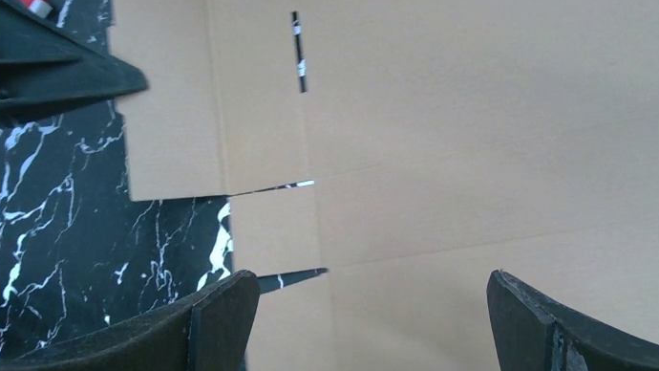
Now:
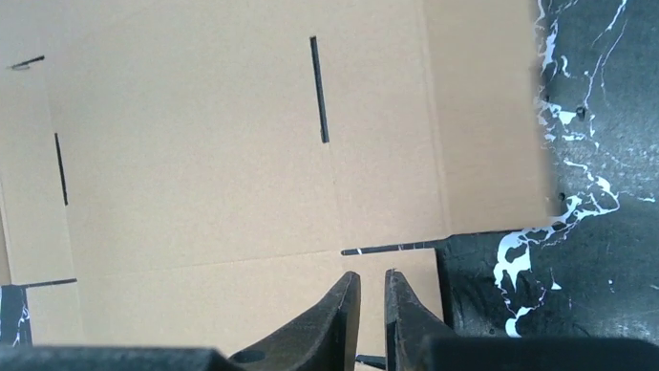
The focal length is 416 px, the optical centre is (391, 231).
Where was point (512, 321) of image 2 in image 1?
out of view
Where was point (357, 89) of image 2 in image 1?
[605, 119]
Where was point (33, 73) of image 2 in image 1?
out of view
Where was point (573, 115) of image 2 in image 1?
out of view
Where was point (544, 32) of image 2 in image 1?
out of view
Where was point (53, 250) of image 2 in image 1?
[147, 131]
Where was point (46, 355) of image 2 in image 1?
on the gripper
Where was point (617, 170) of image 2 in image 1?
out of view
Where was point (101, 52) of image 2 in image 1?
out of view
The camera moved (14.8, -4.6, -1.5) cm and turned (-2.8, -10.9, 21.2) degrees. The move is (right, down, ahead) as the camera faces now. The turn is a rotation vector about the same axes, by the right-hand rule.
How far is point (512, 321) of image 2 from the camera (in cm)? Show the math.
Same point in image 1: out of view, so can't triangulate
Depth by eye ~ 19.5 cm
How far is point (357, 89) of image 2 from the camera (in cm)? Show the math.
Same point in image 1: (605, 119)
Lens distortion: small
Corrected for the turn = (605, 119) rotated by (2.8, 10.9, -21.2) degrees = (651, -13)
Parallax in x = 651 - 357 = 294 px
Pixels from centre = 651 - 391 = 260 px
Depth = (focal length * move right - pixels from centre * move ahead) / parallax = (416 * 14.8 - 260 * (-1.5)) / 294 = (6156.8 - (-390)) / 294 = 6546.8 / 294 = 22.3 cm
